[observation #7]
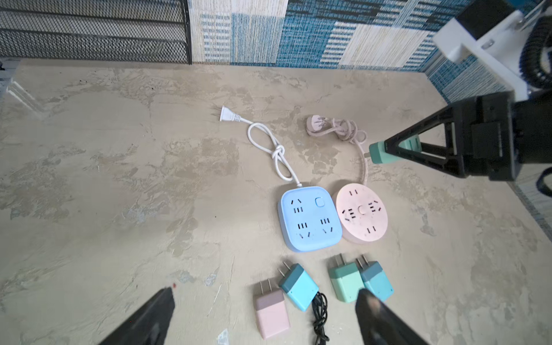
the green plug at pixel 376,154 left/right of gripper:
right
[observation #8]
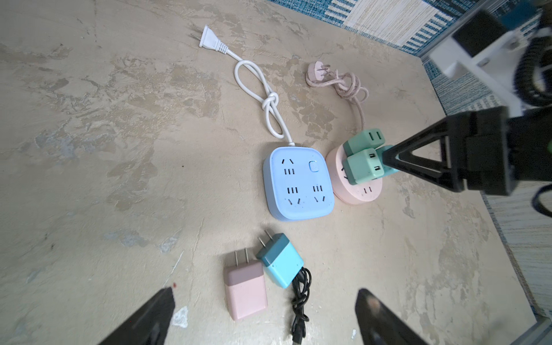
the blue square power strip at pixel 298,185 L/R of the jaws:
right
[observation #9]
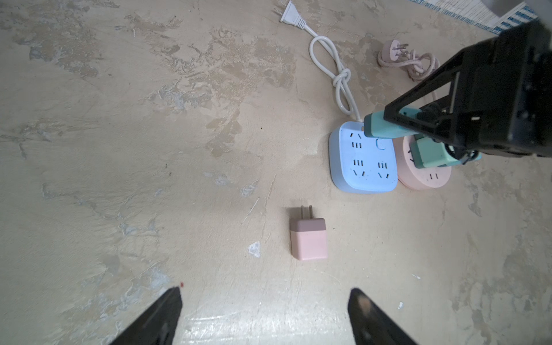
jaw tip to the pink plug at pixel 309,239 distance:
15.5 cm
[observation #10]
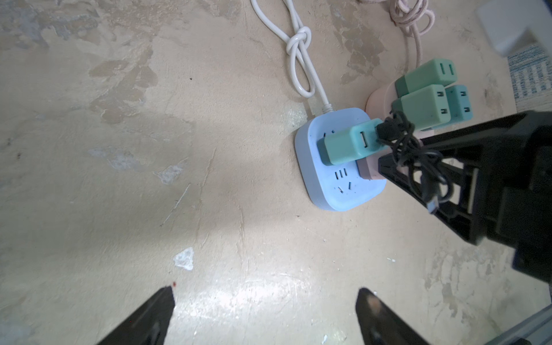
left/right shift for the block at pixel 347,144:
7.6 cm to the right
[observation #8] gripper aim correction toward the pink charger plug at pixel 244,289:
2.0 cm to the left, 11.4 cm down
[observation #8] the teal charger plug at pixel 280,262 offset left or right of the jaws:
2.0 cm to the right
